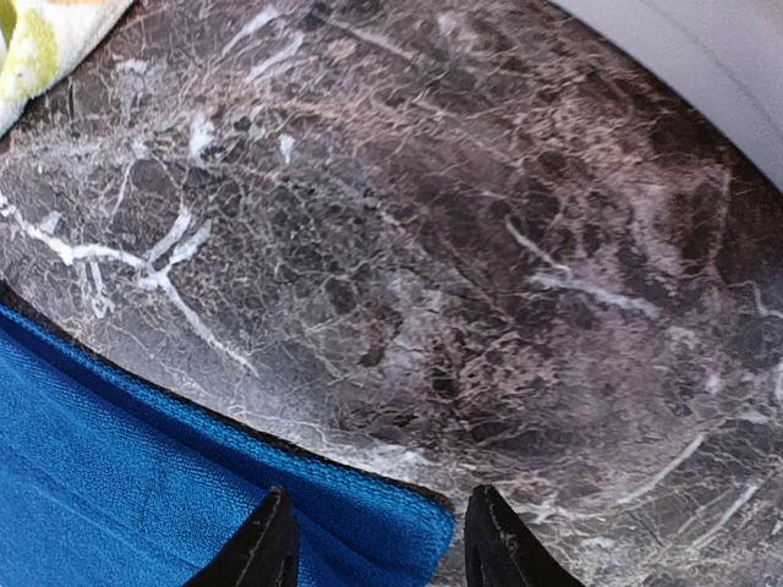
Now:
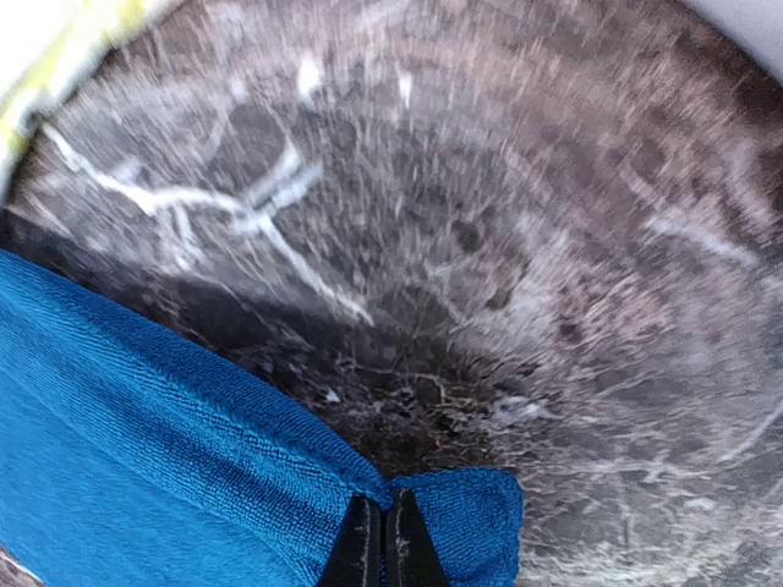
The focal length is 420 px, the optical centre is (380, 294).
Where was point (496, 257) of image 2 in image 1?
[369, 315]
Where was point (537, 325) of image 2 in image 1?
[412, 380]
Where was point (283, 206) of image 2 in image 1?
[176, 261]
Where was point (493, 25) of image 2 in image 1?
[380, 68]
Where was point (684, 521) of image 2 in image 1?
[581, 558]
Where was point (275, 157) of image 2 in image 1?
[169, 213]
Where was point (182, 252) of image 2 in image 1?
[96, 302]
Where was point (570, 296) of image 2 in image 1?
[446, 352]
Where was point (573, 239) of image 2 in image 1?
[449, 296]
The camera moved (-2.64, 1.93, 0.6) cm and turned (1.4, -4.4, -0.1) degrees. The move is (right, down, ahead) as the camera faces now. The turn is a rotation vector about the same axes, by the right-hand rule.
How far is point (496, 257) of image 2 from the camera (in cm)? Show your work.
Match in image 1: (369, 315)
Lens distortion: small
Corrected for the turn = (369, 315) rotated by (-1.4, 4.4, 0.1) degrees = (401, 325)
Disparity in x = 401 - 496 = -95 px
Pixels from centre = 401 - 380 = 21 px
Depth = (focal length * move right - pixels from centre * move ahead) / disparity = (420 * (-2.64) - 21 * 0.6) / (-95) = (-1108.8 - 12.6) / (-95) = -1121.4 / (-95) = 11.8 cm
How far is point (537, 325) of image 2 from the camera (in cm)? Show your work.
Match in image 1: (412, 380)
Lens distortion: too large to triangulate
Depth ≈ 11.5 cm
